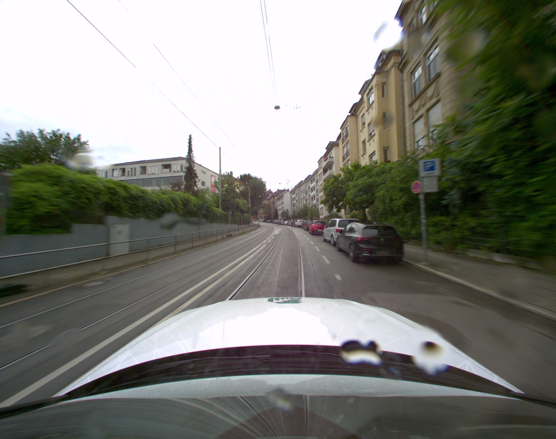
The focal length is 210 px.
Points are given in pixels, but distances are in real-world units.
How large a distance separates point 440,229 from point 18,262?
616 inches

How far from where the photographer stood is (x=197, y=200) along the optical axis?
1880cm

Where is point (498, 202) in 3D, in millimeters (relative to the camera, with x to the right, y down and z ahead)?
(6730, -490, 6471)

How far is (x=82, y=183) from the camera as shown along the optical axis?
8.51 m

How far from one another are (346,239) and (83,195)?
424 inches

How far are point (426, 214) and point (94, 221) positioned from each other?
51.5ft

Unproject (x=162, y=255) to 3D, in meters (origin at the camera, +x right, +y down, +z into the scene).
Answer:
(-5.57, 1.73, 9.72)

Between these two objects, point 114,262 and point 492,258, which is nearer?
point 492,258

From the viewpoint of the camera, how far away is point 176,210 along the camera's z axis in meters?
15.2

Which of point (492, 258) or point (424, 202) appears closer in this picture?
point (492, 258)

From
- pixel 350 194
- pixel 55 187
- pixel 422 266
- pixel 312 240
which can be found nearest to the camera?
pixel 422 266

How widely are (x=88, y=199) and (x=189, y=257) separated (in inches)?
188

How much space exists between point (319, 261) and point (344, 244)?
193cm

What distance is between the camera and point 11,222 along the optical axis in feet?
21.9

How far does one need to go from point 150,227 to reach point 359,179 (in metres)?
14.6

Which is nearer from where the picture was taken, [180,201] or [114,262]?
[114,262]

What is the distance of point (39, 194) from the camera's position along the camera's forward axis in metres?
7.17

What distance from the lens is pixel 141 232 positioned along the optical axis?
38.4ft

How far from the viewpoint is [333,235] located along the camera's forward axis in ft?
39.3

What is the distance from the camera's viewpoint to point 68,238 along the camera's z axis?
799 centimetres

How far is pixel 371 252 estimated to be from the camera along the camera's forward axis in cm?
700

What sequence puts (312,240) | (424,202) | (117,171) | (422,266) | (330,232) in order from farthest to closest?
(117,171) > (312,240) > (330,232) > (424,202) > (422,266)

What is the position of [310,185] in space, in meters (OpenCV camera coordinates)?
(9.62, -10.95, 69.62)
